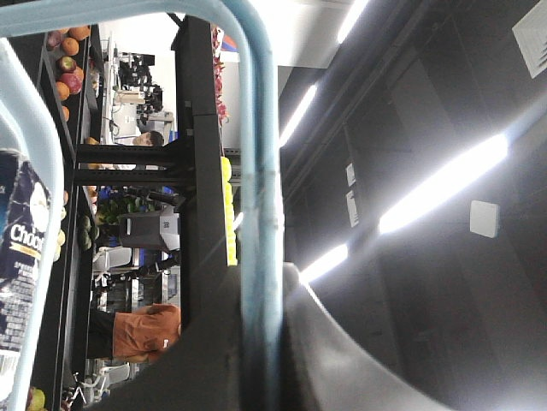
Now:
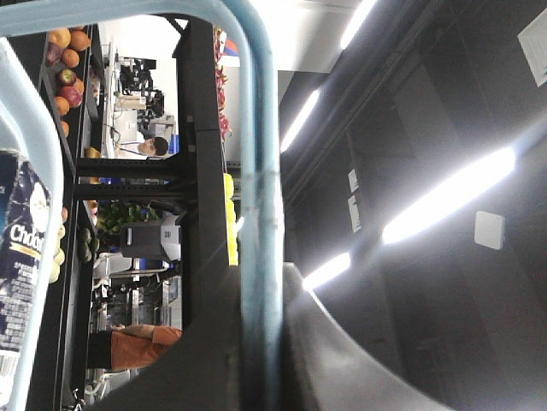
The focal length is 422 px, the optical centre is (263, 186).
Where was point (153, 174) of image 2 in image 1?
[152, 160]
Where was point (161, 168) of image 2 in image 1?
[160, 154]
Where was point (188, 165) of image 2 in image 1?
[186, 150]
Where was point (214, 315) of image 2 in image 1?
on the gripper
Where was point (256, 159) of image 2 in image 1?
moved
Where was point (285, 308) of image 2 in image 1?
moved
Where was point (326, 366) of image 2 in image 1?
on the gripper
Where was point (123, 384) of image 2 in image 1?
on the gripper
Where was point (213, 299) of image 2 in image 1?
on the gripper
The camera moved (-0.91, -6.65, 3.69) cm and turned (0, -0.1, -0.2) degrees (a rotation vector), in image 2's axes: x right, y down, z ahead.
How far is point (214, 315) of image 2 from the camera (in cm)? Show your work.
In image 1: it moves with the camera, so can't triangulate
Depth ≈ 8.8 cm
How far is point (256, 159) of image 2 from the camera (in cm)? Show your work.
In image 1: it moved, so can't triangulate
Depth ≈ 9.4 cm
